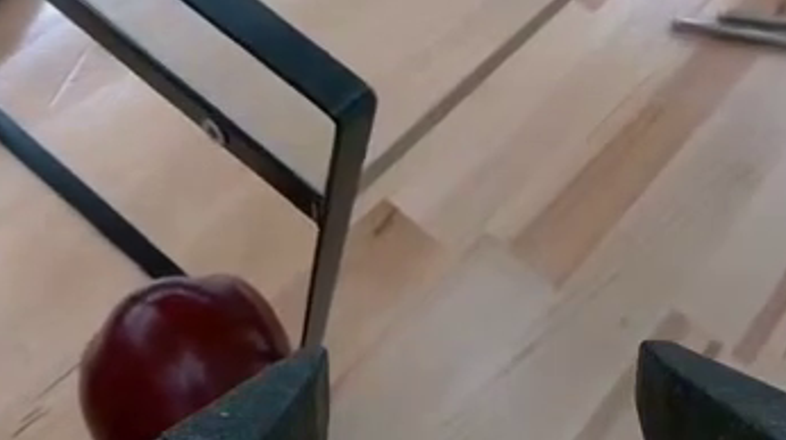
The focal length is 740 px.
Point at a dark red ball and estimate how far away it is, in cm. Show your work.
Pixel: (180, 352)
Edges: (82, 405), (260, 292)
Apparent size = √((260 - 82)² + (405 - 292)²) = 211 px
Real size ≈ 6.7 cm
Distance = focal length × real size / apparent size = 740 × 6.7 / 211 = 23.5 cm
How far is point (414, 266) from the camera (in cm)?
32.7
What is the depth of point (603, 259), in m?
0.346
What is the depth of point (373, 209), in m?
0.337
